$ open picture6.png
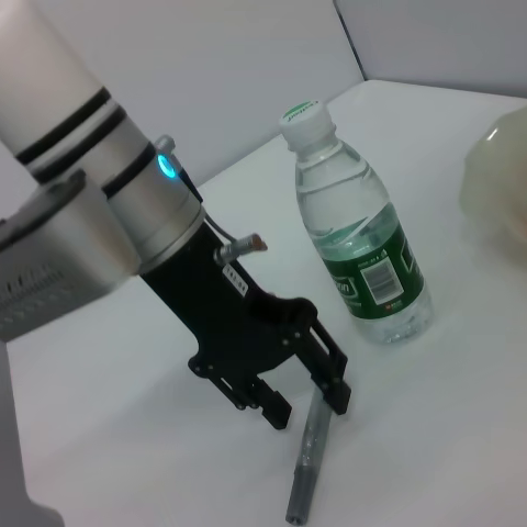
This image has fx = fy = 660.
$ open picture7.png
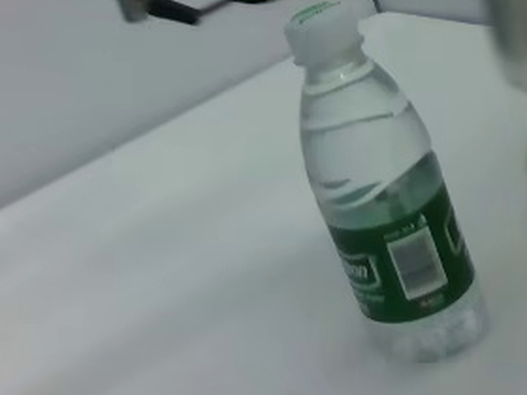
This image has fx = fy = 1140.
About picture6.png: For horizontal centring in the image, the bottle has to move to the left.
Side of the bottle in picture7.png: right.
